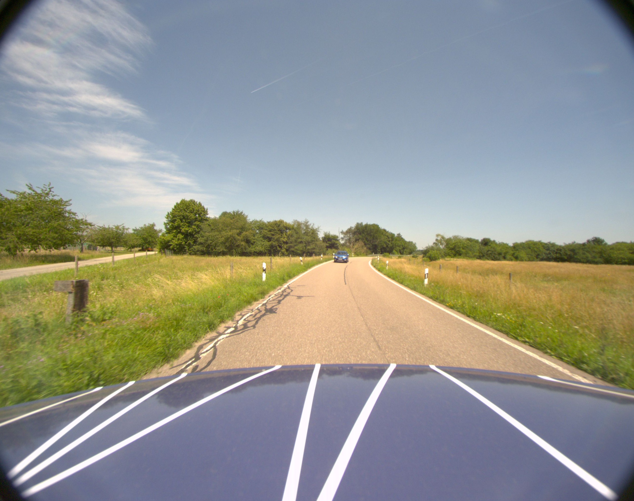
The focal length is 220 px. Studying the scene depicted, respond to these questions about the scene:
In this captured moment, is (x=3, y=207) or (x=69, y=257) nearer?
(x=3, y=207)

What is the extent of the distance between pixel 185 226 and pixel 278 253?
68.4ft

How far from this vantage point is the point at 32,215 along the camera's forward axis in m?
20.7

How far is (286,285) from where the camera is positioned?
10.8 metres

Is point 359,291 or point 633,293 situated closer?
point 359,291

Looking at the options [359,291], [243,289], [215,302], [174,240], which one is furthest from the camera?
[174,240]

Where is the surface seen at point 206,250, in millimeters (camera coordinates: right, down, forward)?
(-24467, -540, 48544)

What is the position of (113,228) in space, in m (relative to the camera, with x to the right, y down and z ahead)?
(-41.43, -4.86, 44.99)

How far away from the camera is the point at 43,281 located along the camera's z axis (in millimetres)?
10820

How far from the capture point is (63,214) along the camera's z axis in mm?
22871

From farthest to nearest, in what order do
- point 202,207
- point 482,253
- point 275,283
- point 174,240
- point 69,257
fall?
point 482,253
point 202,207
point 174,240
point 69,257
point 275,283

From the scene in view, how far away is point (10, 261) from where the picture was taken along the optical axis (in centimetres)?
1765

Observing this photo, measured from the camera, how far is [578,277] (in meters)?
23.3

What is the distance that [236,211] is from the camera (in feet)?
179

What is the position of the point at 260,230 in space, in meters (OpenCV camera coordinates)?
(-14.57, -5.58, 56.38)

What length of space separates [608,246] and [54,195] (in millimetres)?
134480

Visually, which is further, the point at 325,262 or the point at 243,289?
the point at 325,262

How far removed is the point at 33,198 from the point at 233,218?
33099mm

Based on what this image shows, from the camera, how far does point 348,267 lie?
72.3 feet

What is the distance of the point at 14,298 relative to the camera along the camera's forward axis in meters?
8.63

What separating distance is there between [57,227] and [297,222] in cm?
4594

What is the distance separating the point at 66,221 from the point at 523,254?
114 meters

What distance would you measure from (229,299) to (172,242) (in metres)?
47.2
